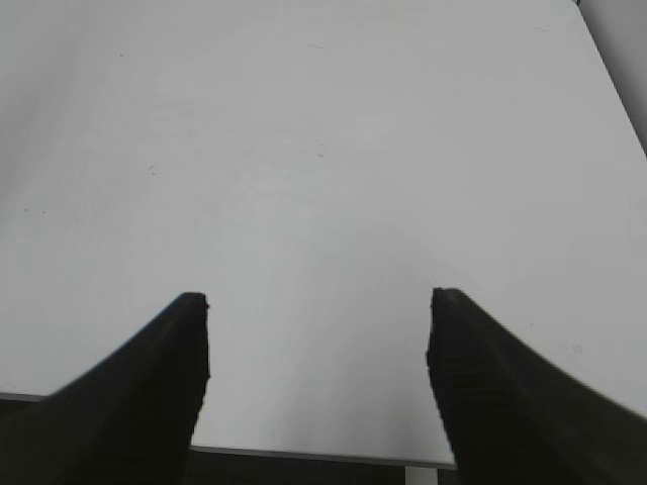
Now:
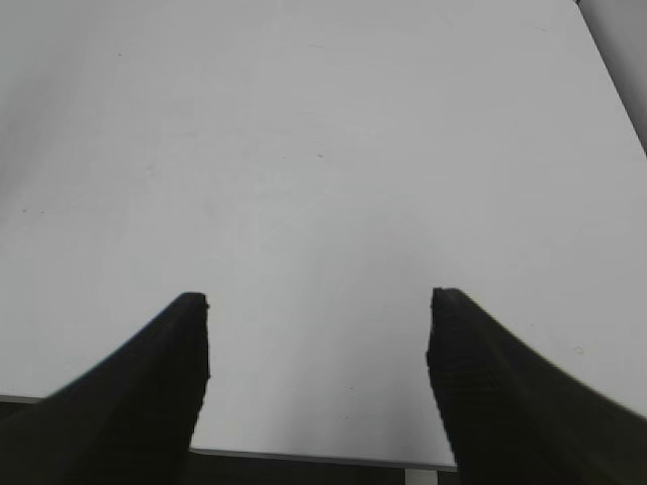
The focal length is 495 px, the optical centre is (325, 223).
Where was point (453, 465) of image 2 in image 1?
[453, 463]
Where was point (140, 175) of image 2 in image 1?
[141, 174]
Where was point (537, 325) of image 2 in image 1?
[536, 325]
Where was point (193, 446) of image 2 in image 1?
[194, 444]
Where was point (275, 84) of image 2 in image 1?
[276, 84]
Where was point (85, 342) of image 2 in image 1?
[87, 340]
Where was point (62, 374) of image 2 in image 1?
[64, 372]
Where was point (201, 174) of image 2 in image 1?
[202, 174]
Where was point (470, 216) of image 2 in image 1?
[470, 216]
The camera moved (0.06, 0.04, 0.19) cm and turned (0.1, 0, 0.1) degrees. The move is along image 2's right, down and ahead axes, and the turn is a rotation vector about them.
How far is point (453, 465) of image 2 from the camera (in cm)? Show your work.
Same point in image 1: (453, 463)
Lens distortion: small
With the camera's turn undone = (453, 463) rotated by (-0.1, 0, -0.1) degrees = (454, 464)
Parallax in x = 454 − 453 = 1 px, too small to triangulate
Depth by eye ≈ 30.2 cm
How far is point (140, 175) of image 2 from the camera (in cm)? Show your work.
Same point in image 1: (141, 174)
Lens distortion: small
With the camera's turn undone = (141, 174) rotated by (-0.1, 0, -0.1) degrees = (141, 175)
Parallax in x = 141 − 140 = 1 px, too small to triangulate
Depth by eye ≈ 43.6 cm
